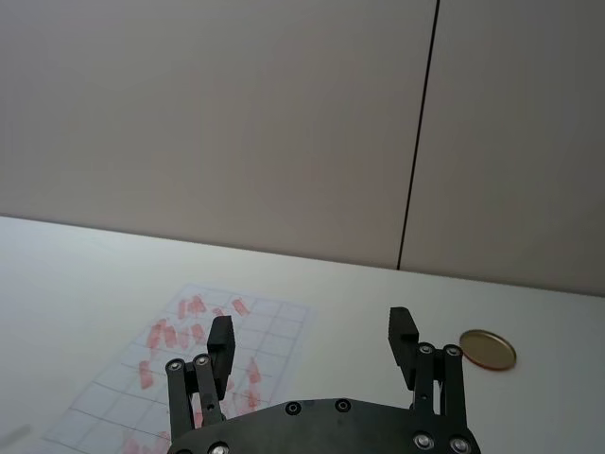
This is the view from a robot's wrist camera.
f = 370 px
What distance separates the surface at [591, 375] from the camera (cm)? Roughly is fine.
43
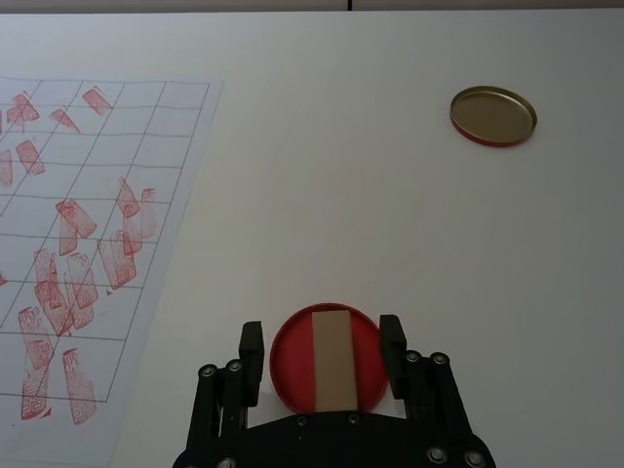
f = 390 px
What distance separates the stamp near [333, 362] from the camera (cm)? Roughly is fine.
19
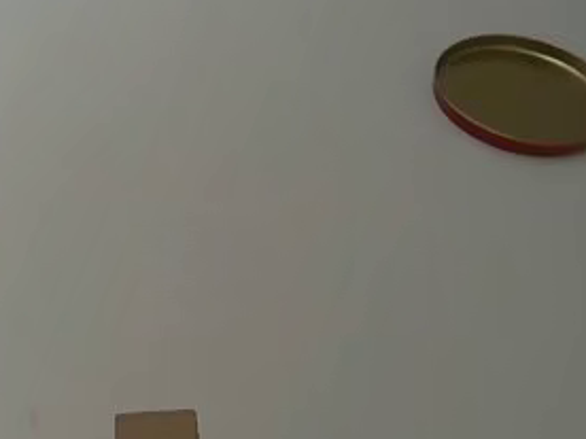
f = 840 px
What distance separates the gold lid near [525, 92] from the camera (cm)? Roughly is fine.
33
